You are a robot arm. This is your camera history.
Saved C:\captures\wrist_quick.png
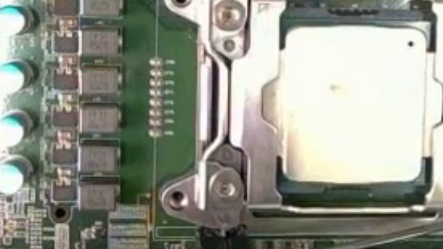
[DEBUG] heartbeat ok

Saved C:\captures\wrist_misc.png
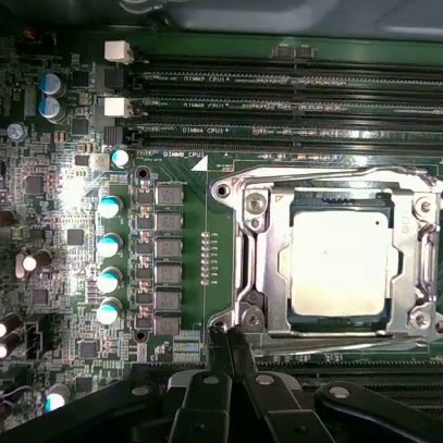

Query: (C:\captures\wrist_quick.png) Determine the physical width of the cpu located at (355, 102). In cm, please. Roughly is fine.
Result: 4 centimetres.
